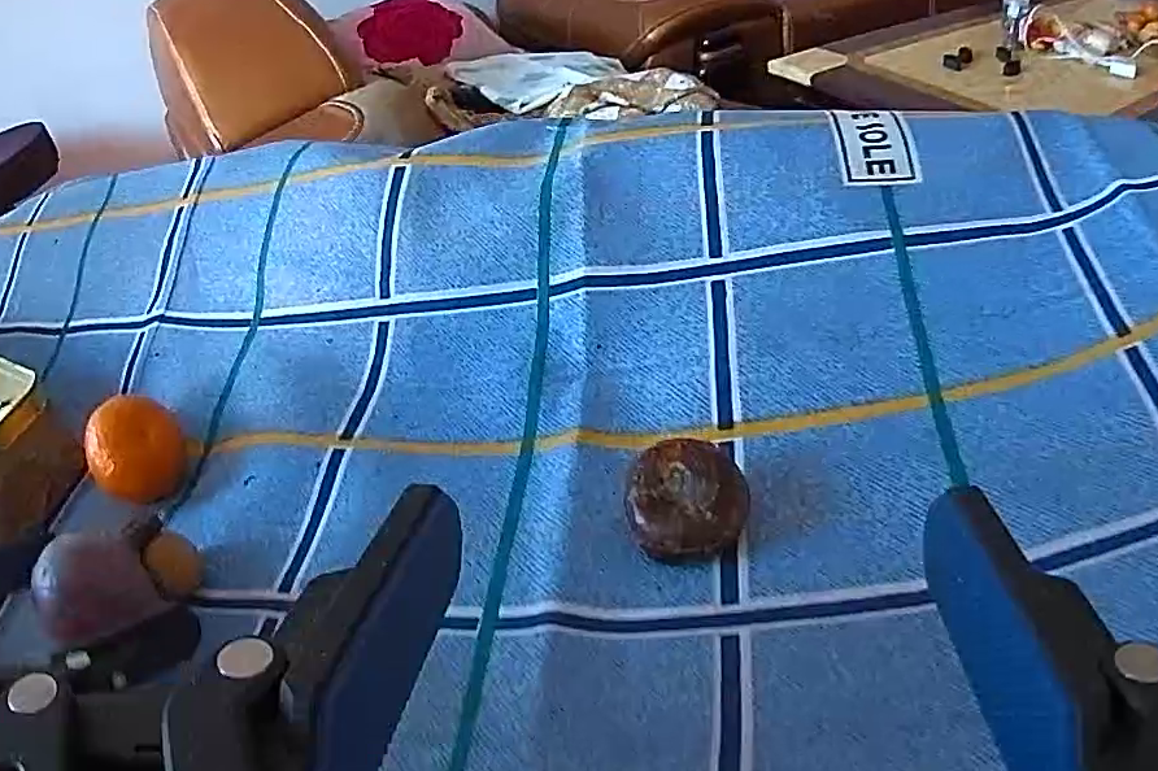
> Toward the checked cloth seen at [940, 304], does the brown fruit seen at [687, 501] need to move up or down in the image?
up
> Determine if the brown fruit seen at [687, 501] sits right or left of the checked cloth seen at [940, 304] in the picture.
left
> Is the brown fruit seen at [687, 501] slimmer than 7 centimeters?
yes
